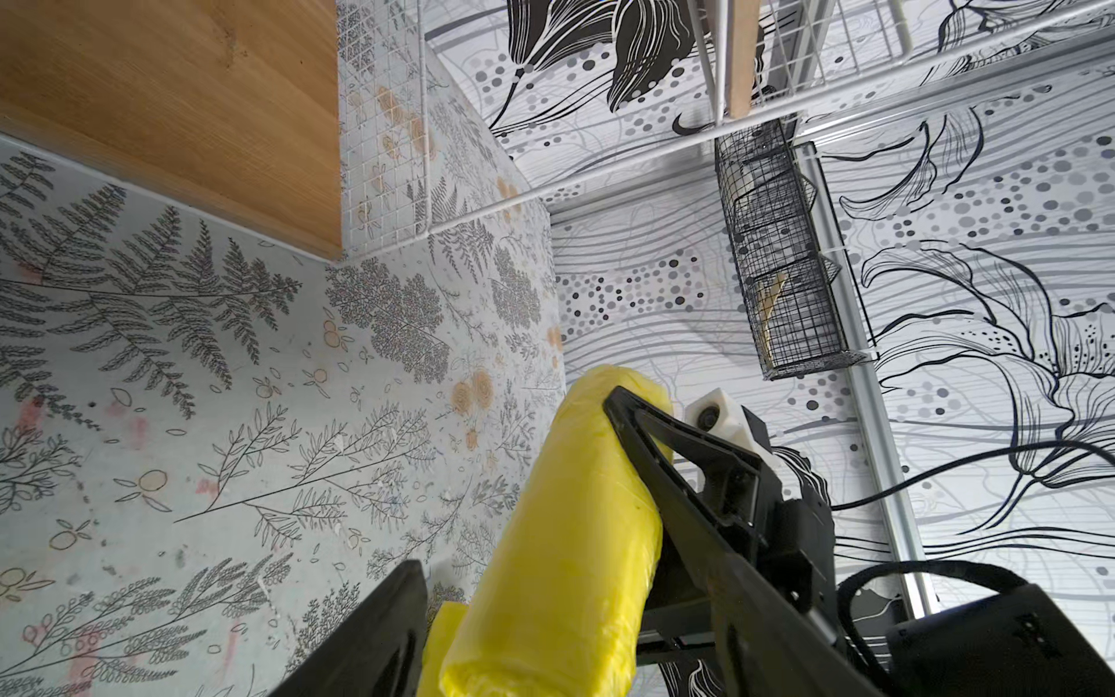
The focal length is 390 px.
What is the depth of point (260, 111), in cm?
21.3
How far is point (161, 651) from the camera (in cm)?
15.3
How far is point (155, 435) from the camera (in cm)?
16.2
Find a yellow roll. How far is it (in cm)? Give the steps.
Position in the image: (582, 564)
Opposite edges: (510, 520), (650, 584)
Apparent size = sqrt((650 - 510)**2 + (584 - 520)**2) = 154 px
Physical size ~ 4.8 cm
Distance from the camera = focal length * physical size / apparent size = 390 * 4.8 / 154 = 12.2 cm
